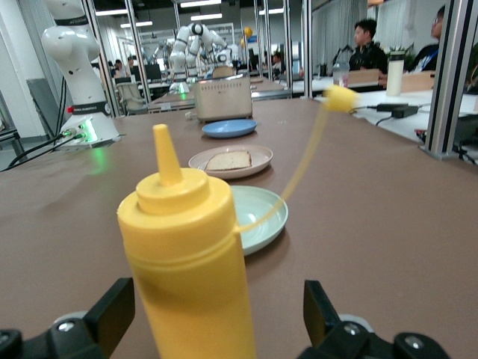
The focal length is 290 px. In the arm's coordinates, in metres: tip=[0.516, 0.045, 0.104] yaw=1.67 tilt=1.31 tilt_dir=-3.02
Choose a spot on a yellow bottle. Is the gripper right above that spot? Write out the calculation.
Yellow bottle: pixel (178, 224)
Spot straight below the gripper: (221, 286)
Error right in the picture ≈ -0.012 m
Error up in the picture ≈ -0.017 m (as if seen from straight overhead; perspective puts the point's pixel above the landing spot)
Picture right, in the arm's axes = (cos(yaw), sin(yaw)) = (cos(1.67), sin(1.67)) = (-0.099, 0.995)
Picture up, in the arm's axes = (-sin(yaw), cos(yaw)) = (-0.995, -0.099)
Move = error right × picture right + error up × picture up = -0.012 × (-0.099, 0.995) + (-0.017) × (-0.995, -0.099) = (0.018, -0.010) m
Target = tip + move = (0.516, 0.045) + (0.018, -0.010) = (0.534, 0.035) m
Length of the move = √(0.018² + (-0.010)²) = 0.021 m
Lined up (within 0.02 m)? 0.021 ≥ 0.02, so no
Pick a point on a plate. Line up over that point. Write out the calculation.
Plate: pixel (252, 201)
Spot straight below the gripper: (221, 286)
Error right in the picture ≈ 0.025 m
Error up in the picture ≈ 0.306 m
Picture right, in the arm's axes = (cos(yaw), sin(yaw)) = (cos(1.67), sin(1.67)) = (-0.099, 0.995)
Picture up, in the arm's axes = (-sin(yaw), cos(yaw)) = (-0.995, -0.099)
Move = error right × picture right + error up × picture up = 0.025 × (-0.099, 0.995) + 0.306 × (-0.995, -0.099) = (-0.307, -0.005) m
Target = tip + move = (0.516, 0.045) + (-0.307, -0.005) = (0.209, 0.040) m
Length of the move = √((-0.307)² + (-0.005)²) = 0.307 m
Lined up before moving (within 0.02 m)? 0.307 ≥ 0.02, so no
